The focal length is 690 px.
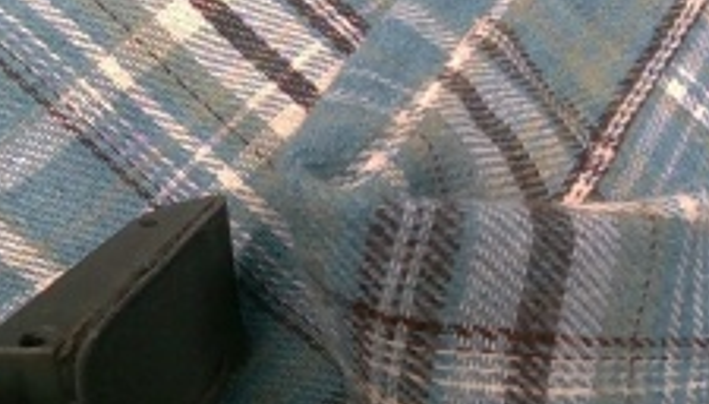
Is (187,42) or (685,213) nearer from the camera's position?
(685,213)

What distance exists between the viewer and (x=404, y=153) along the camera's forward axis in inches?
3.65

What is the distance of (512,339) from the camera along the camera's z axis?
79 millimetres

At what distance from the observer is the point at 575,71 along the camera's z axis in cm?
10.4

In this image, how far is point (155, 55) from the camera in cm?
10.6

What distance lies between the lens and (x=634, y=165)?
10.0 cm

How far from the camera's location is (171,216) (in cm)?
8.4

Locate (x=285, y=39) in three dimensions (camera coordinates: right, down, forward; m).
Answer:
(-0.010, -0.025, 0.109)

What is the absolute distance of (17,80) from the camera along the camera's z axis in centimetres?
10.4

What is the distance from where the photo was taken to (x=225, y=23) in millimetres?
109

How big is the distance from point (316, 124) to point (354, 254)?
2.7cm

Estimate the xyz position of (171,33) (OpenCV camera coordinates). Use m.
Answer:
(-0.026, -0.025, 0.107)

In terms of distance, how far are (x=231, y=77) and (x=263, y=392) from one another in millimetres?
46

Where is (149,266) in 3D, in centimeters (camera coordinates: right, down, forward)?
(-2.0, 0.7, 7.3)

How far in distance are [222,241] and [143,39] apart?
3.9 centimetres

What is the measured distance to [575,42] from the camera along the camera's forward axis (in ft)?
0.348

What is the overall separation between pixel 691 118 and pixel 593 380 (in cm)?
5.0

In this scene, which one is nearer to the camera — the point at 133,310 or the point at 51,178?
the point at 133,310

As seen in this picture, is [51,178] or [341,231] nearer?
[341,231]
